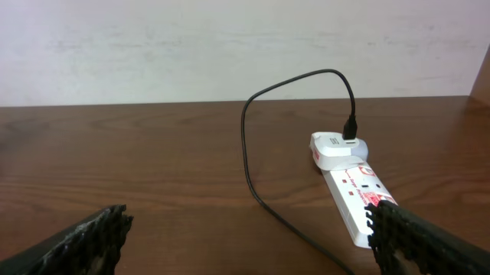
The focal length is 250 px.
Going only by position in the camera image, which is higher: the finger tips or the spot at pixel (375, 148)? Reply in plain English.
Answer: The spot at pixel (375, 148) is higher in the camera image.
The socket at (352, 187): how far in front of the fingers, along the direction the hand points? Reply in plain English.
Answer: Around 0.174 meters forward.
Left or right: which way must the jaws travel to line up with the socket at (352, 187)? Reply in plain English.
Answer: Hmm, right.
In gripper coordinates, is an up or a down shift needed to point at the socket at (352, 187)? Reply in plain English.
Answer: Move the gripper down.
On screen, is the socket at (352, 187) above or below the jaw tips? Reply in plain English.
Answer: In the shot, the socket at (352, 187) is above the jaw tips.
